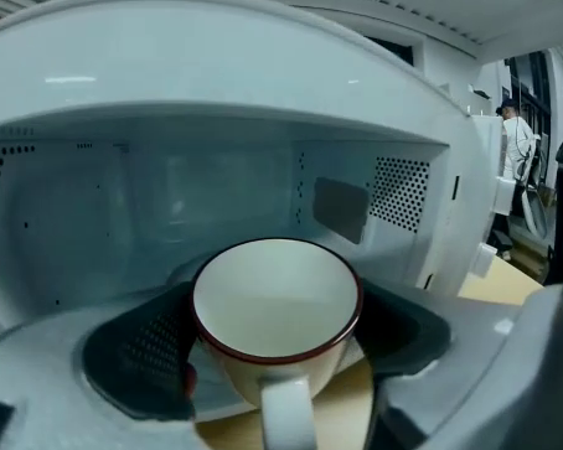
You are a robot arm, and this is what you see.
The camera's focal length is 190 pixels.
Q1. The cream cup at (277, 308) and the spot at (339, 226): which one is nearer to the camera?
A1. The cream cup at (277, 308).

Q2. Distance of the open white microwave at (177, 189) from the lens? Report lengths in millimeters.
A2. Approx. 271 millimeters.

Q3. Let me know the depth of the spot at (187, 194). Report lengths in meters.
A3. Approx. 0.281 meters.

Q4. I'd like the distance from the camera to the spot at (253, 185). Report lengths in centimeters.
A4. Approx. 32.7 centimeters.

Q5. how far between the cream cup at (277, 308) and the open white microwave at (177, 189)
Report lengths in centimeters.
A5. Approx. 26.0 centimeters.

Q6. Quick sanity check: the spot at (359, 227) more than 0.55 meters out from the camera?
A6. No.

